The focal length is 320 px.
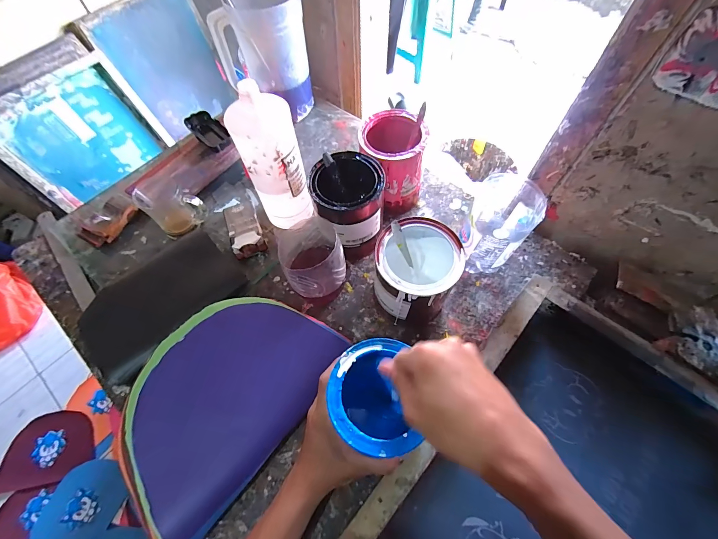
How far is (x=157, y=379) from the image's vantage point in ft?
1.432

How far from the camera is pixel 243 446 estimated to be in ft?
1.381

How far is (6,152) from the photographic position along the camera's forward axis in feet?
3.282

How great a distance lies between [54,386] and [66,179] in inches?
28.54

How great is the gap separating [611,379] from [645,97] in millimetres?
363

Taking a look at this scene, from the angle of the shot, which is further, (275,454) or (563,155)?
(563,155)

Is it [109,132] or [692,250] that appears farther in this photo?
[109,132]

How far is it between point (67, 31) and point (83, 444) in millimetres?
1403

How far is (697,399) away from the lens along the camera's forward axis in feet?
1.314

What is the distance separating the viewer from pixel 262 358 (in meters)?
0.463

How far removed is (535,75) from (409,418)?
7.243 feet

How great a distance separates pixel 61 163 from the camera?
1119 mm

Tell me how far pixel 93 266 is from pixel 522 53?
2.329 metres

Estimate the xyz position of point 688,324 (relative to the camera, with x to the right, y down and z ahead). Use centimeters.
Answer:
(49.6, 8.3, 48.0)

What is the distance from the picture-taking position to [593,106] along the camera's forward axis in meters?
0.439

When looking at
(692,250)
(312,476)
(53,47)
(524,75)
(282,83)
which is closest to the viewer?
(312,476)

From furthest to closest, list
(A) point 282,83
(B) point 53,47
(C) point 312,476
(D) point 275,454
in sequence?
1. (B) point 53,47
2. (A) point 282,83
3. (D) point 275,454
4. (C) point 312,476

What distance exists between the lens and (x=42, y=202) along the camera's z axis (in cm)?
110.5

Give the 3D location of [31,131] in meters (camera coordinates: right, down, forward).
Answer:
(-1.069, -0.451, 1.038)

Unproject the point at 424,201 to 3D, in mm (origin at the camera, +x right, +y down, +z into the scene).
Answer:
(124, -129, 599)

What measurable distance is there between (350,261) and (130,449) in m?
0.392

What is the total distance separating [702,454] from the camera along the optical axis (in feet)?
1.268

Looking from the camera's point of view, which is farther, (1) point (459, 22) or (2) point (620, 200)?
(1) point (459, 22)
